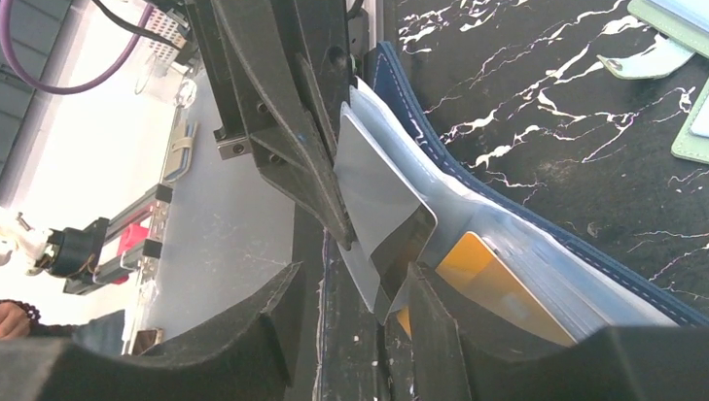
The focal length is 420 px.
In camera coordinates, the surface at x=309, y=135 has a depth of 180mm.
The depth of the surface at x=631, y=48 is 270mm.
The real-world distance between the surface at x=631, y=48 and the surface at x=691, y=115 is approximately 67mm.
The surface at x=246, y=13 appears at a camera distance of 170mm.
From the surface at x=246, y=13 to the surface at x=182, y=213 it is 618mm.
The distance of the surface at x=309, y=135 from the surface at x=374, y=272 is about 64mm.
